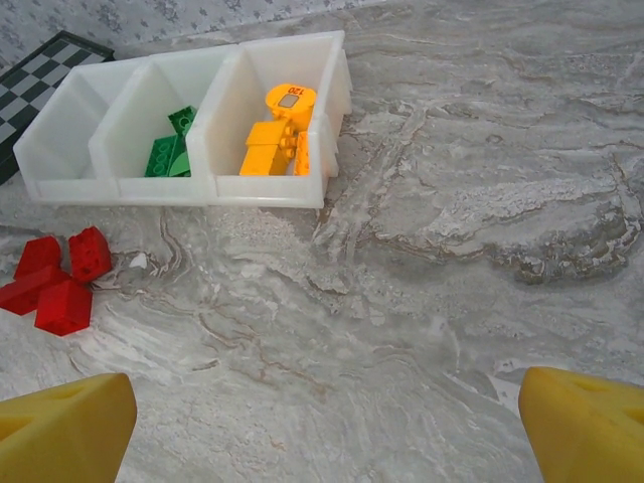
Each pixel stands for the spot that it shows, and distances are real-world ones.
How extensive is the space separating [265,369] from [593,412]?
0.272 meters

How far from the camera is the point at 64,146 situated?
482 millimetres

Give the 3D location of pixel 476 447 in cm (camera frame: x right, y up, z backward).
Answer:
(9.9, -13.3, -25.1)

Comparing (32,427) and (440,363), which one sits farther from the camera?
(440,363)

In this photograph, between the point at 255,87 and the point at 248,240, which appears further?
the point at 255,87

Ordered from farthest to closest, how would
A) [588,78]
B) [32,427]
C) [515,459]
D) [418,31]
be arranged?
1. [418,31]
2. [588,78]
3. [515,459]
4. [32,427]

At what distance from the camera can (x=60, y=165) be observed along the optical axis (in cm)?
47.9

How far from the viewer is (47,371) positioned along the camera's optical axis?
366 mm

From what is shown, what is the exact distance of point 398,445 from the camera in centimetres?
26.3

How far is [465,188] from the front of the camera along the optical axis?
0.352 metres

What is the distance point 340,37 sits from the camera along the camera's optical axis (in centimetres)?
38.4

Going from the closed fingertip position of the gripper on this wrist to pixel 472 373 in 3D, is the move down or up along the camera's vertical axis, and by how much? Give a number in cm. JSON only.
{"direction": "down", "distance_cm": 5.7}

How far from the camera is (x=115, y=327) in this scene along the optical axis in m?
0.373

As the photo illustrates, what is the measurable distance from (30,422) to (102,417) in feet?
0.050

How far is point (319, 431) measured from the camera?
0.280m

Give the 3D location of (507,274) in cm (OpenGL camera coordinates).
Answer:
(14.3, -2.5, -30.4)

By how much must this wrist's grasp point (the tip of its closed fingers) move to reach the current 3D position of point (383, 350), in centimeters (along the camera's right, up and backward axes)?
(4.5, -4.7, -20.5)

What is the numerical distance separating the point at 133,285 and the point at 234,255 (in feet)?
0.364

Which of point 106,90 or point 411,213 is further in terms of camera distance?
point 106,90

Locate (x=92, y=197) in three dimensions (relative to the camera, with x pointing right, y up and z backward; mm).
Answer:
(-253, 49, -427)

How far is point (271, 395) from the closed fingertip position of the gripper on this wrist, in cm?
22.8

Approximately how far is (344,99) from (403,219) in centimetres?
15.3

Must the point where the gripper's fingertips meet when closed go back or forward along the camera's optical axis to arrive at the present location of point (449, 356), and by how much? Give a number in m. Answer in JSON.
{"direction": "forward", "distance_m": 0.191}

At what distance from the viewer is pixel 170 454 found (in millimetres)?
298

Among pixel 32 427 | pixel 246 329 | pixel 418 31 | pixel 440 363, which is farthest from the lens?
pixel 418 31

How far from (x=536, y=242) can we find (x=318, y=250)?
0.594 ft

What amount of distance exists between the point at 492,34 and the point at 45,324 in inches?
21.93
